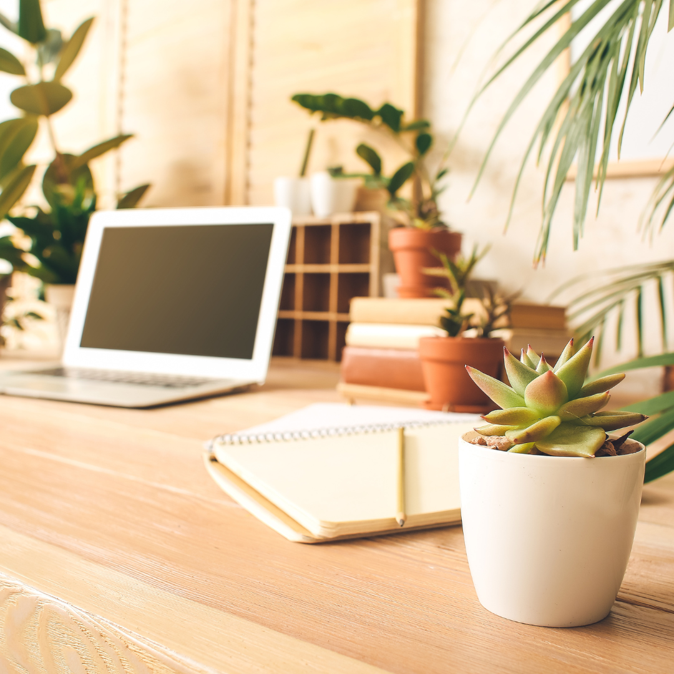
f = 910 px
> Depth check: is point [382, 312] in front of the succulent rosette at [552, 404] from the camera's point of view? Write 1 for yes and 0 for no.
0
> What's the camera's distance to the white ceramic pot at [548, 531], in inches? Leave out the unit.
19.8
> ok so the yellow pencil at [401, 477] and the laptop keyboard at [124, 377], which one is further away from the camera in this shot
laptop keyboard
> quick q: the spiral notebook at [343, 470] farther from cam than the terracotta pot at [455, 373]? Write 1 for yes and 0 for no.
0
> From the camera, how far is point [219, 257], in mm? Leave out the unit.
1297
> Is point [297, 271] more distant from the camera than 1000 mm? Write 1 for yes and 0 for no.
1
